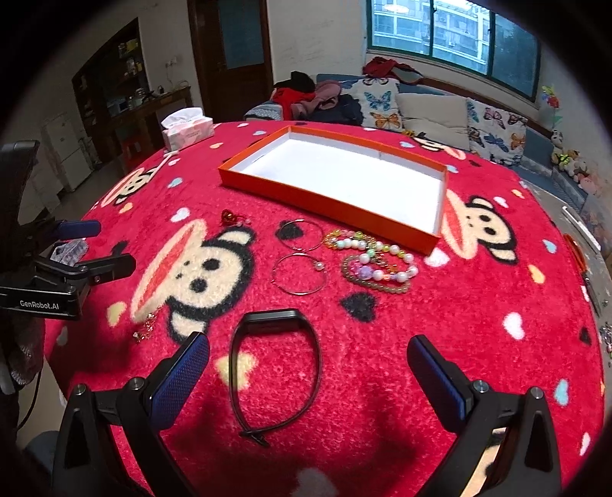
The black wristband seen at x=276, y=367 is at a depth of 161 mm.
The depth of the spot at x=474, y=146 exceeds that of the spot at x=405, y=230 by 1043 mm.
The estimated depth of the orange tray seen at x=337, y=179 from the camera is 319 mm.
distance from the orange tray seen at x=337, y=179 to the black wristband seen at x=276, y=367 is roughly 261 mm
Out of the spot at x=297, y=119 and the spot at x=216, y=281, the one further from the camera is the spot at x=297, y=119.
The distance of the spot at x=317, y=408 from the spot at x=216, y=281 is about 145 mm.
The spot at x=215, y=447 sits 119 mm from the camera.
In this photo, of the spot at x=225, y=90 and the spot at x=317, y=408, the more distant one is the spot at x=225, y=90.
